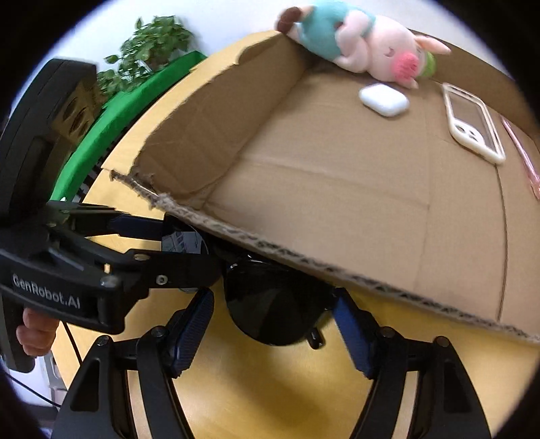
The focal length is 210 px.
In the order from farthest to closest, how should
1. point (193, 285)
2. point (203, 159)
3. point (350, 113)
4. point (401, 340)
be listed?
point (350, 113) > point (203, 159) > point (193, 285) > point (401, 340)

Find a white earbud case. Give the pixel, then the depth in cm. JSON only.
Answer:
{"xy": [383, 100], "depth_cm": 14.5}

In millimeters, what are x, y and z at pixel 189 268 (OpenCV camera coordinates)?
(-41, 17, 95)

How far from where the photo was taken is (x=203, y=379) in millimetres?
117

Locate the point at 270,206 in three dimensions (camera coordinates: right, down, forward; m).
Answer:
(-0.001, -0.020, 0.150)

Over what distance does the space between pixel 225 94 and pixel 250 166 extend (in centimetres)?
6.8

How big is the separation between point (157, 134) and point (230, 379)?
17.2 cm

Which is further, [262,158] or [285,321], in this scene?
[262,158]

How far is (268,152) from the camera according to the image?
17.4 centimetres

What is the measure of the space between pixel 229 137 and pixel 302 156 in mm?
65

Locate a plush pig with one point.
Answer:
(354, 44)

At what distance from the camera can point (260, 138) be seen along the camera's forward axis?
18.4 cm

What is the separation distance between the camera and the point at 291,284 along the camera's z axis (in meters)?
0.115

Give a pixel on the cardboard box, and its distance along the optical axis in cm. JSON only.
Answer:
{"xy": [338, 189], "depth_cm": 14.2}

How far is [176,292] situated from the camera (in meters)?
0.151

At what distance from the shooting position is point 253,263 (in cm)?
11.9

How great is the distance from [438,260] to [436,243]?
1.2 centimetres

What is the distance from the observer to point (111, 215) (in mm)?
122

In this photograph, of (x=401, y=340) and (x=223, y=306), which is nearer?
(x=401, y=340)

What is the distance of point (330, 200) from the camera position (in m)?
0.140

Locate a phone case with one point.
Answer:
[472, 122]
